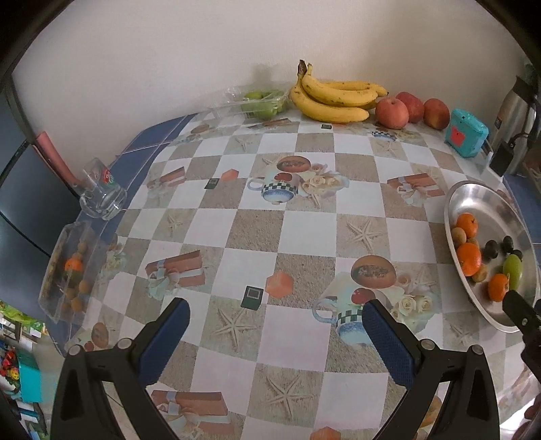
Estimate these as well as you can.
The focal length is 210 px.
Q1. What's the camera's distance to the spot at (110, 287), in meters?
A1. 0.248

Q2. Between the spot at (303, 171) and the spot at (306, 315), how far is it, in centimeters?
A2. 20.4

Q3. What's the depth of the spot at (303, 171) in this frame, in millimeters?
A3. 298

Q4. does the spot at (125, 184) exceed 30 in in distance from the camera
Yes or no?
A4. No

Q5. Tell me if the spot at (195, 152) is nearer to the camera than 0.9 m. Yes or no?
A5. Yes

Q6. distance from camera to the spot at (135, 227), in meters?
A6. 0.302

